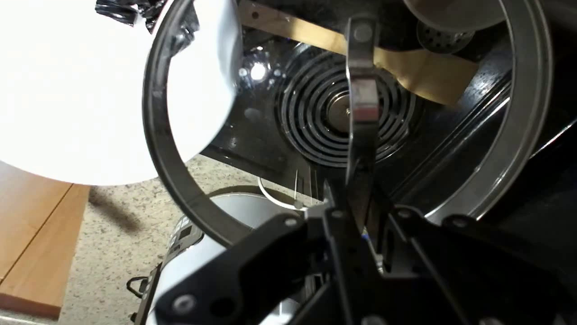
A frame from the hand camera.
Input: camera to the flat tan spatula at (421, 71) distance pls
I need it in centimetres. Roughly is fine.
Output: About 41 cm.
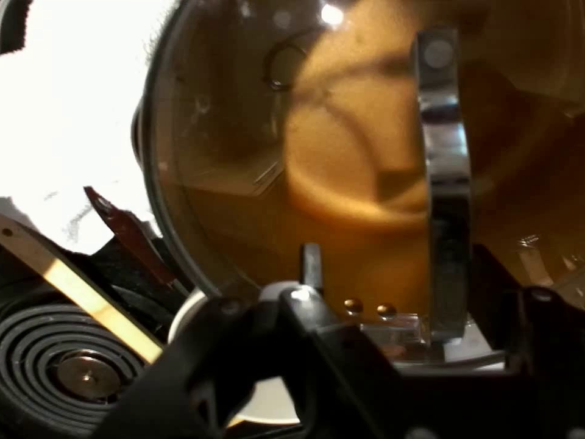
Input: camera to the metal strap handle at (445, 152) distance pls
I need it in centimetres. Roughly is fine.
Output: About 12 cm.
